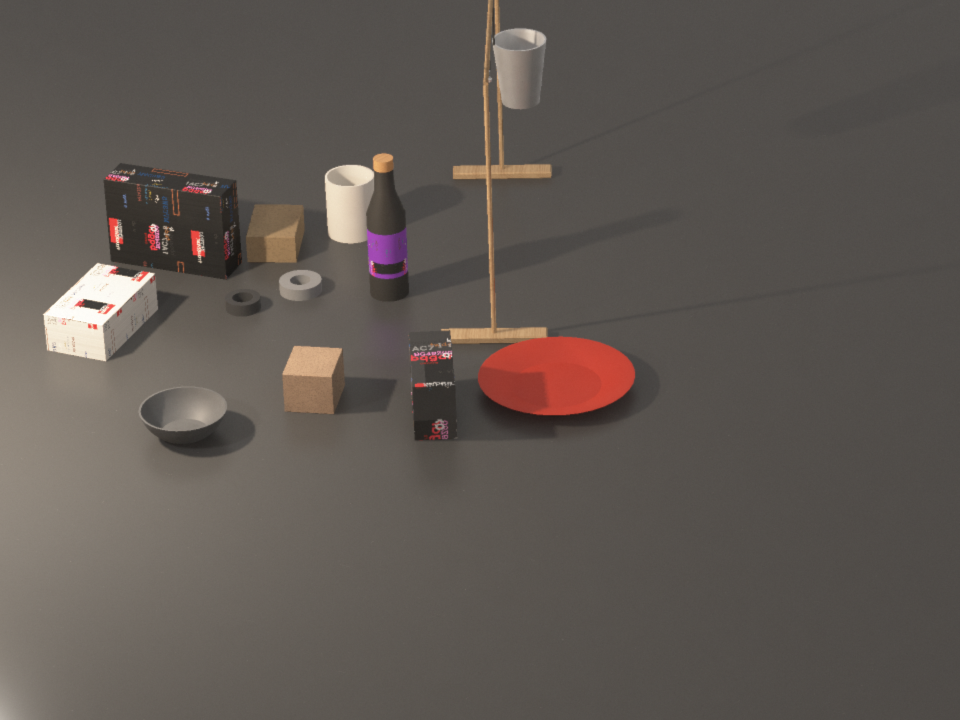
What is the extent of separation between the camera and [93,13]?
6646 millimetres

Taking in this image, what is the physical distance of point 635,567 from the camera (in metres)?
5.004

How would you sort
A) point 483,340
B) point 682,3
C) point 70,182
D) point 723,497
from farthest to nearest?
point 682,3
point 70,182
point 483,340
point 723,497

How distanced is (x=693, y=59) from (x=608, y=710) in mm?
1952

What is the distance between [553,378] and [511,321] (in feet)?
0.634

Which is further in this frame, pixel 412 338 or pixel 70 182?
pixel 70 182

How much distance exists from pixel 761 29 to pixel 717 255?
84.5 cm

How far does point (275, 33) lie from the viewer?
6.547 meters

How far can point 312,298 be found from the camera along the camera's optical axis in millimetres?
5691

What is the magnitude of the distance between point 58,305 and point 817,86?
4.787 feet

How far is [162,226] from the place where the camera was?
18.858ft

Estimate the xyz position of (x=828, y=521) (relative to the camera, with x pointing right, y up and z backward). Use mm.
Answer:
(479, -222, -5090)

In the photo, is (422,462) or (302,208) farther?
(302,208)

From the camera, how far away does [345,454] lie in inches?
208.07

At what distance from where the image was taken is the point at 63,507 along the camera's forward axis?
5184mm

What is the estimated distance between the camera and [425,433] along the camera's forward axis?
5306 millimetres

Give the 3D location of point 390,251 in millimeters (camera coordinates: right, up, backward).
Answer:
(-136, 165, -5633)

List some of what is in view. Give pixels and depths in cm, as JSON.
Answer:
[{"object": "box", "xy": [101, 312], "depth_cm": 554.2}]
